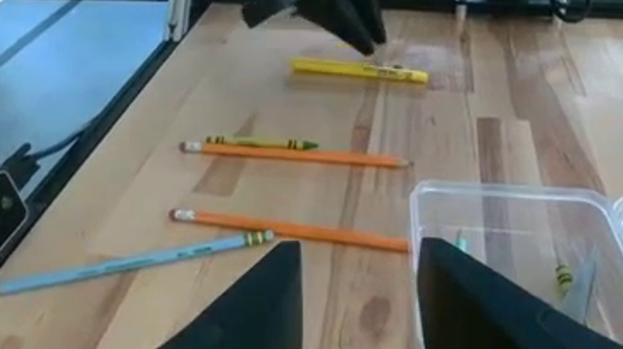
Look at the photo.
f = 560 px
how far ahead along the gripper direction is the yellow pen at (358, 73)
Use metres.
0.445 m

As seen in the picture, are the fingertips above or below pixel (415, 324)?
above

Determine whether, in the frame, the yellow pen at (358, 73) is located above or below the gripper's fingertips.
above

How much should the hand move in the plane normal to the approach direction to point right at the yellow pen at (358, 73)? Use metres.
right by 0.040 m, then down by 0.050 m

